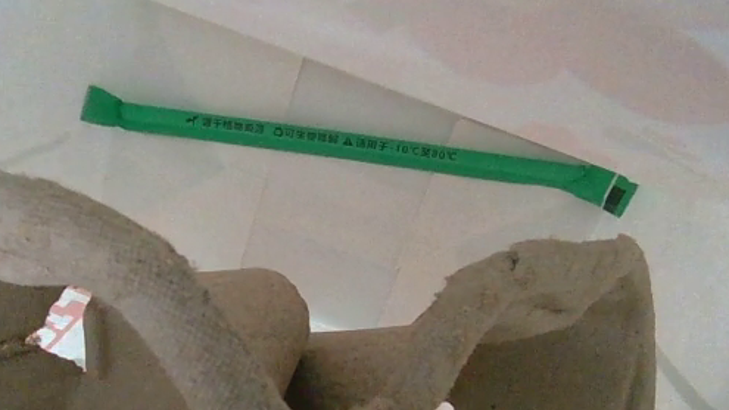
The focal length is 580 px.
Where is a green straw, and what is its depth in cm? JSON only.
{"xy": [598, 186], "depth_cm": 23.4}
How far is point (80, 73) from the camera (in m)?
0.248
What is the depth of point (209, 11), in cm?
23.4
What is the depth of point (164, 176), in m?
0.257
